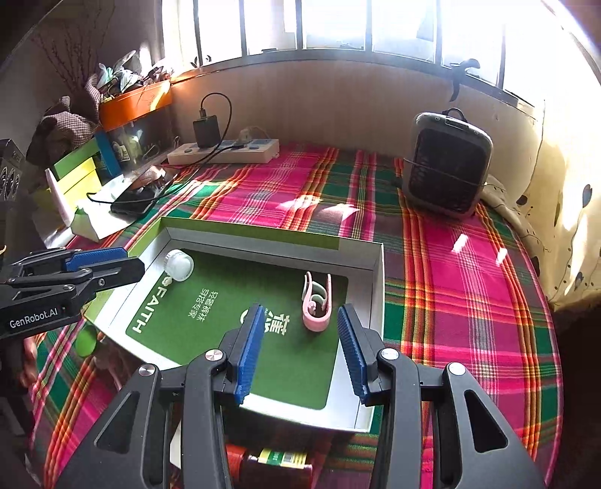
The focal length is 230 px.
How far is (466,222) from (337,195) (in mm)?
199

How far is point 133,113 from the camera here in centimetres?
37.9

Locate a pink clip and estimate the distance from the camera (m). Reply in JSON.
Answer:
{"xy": [317, 306], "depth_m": 0.180}

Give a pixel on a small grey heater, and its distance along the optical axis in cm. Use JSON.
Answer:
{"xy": [446, 161], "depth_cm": 22.8}

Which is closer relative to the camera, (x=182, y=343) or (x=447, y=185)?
(x=182, y=343)

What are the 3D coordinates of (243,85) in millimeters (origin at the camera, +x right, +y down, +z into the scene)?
(-127, -385, 422)

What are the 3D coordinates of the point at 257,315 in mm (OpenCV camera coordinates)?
(-20, 30, 107)

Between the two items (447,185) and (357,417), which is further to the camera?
(447,185)

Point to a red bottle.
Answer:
(274, 465)

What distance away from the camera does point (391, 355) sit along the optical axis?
0.248 feet

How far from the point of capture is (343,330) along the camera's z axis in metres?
0.104

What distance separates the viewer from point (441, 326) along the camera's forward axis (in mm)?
167

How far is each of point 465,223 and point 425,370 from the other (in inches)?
11.36

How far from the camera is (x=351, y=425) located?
119 mm

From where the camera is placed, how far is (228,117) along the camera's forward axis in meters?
0.487

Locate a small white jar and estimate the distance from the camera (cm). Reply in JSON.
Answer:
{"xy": [179, 264], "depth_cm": 19.6}

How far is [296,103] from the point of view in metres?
0.423

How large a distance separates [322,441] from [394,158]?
0.470 meters

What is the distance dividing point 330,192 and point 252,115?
1.050ft

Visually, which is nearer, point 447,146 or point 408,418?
point 408,418

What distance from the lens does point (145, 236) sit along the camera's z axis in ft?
0.698
